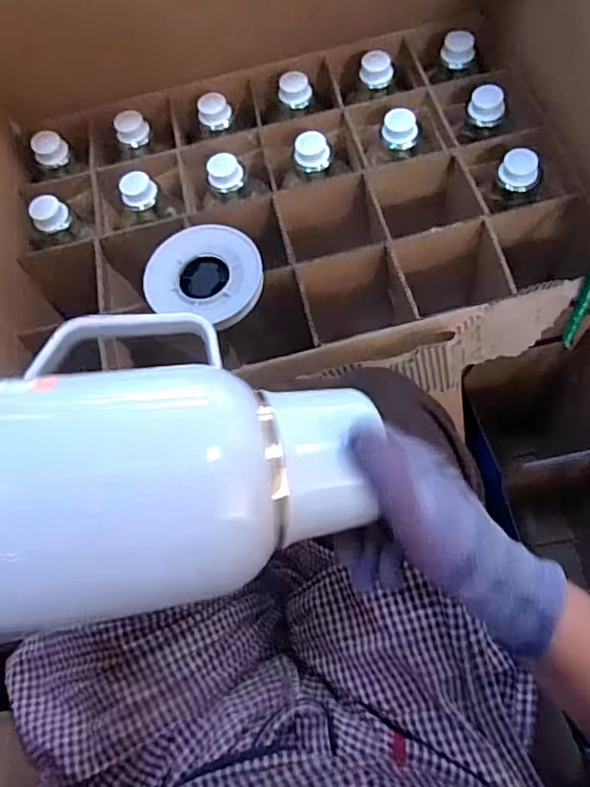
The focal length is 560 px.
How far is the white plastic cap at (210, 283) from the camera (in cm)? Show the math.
Endpoints: (142, 277), (264, 277)
Actual span ≈ 13.1 cm
Span in the image = 264 - 142 = 122 px
Distance from the camera = focal length × actual span / span in the image = 560 × 13.1 / 122 = 60.1 cm
